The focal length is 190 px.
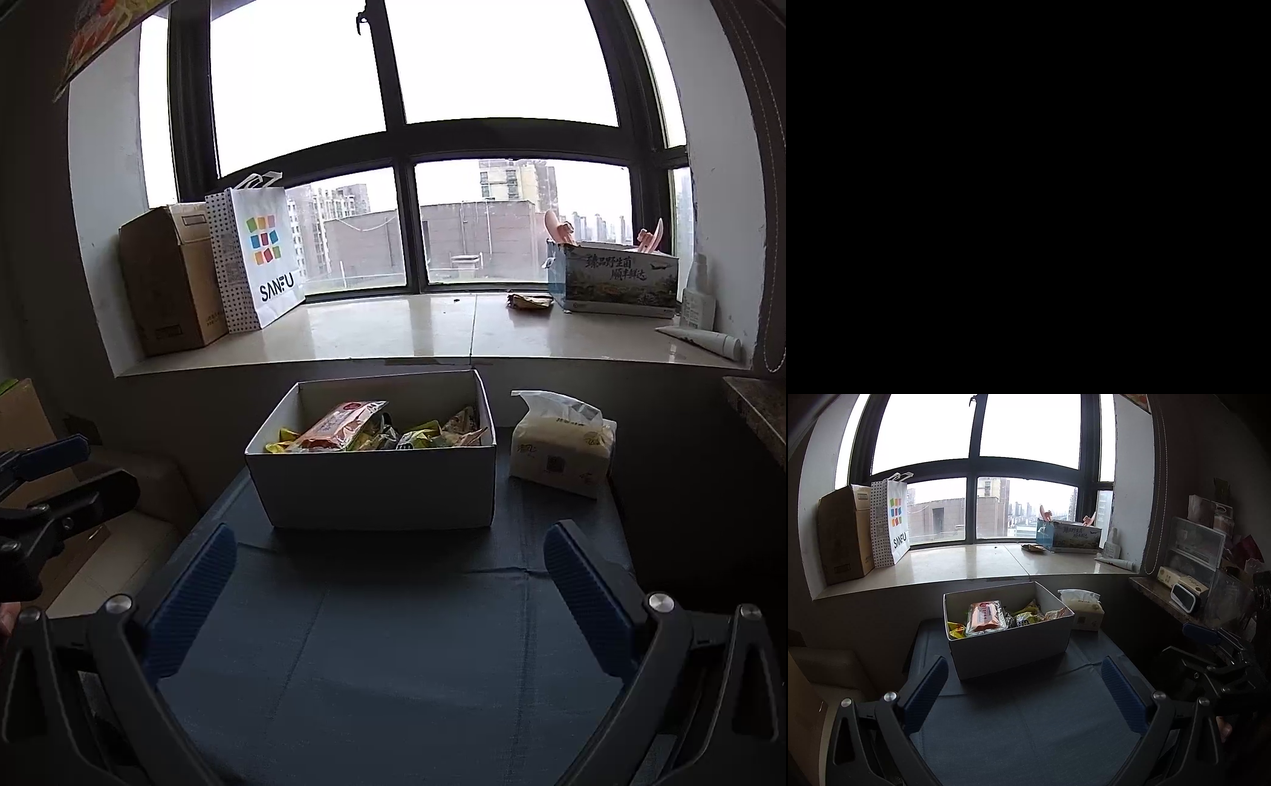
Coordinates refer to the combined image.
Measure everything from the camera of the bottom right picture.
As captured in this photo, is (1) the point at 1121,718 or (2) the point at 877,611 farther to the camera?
(2) the point at 877,611

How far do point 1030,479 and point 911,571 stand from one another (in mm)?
859

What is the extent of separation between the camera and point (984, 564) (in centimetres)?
68.8

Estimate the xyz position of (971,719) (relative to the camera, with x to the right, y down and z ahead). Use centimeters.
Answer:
(-10.8, 22.5, 29.8)

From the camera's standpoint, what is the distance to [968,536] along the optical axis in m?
1.003

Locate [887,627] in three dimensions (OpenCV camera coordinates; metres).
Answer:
(-0.498, 0.085, 0.526)

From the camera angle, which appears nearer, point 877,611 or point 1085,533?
point 877,611

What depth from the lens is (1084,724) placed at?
298 millimetres

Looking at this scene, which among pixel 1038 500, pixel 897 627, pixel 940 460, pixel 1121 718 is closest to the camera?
pixel 1121 718

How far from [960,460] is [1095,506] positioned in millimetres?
893

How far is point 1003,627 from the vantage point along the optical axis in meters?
0.385

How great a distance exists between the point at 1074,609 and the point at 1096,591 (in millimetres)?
244

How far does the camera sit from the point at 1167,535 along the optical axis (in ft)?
2.269

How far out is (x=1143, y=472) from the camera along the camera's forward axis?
0.580 m

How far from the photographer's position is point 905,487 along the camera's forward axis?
700mm

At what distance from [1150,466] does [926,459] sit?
1170mm

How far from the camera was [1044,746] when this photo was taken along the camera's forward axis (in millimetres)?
259

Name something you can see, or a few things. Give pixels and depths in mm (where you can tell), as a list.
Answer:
- SANFU paper bag [892,524]: 629 mm
- orange flat-cake packet [984,618]: 409 mm
- window sill [975,566]
- cardboard carton [844,535]
- blue-grey table [1023,726]: 296 mm
- shelf [1156,592]: 618 mm
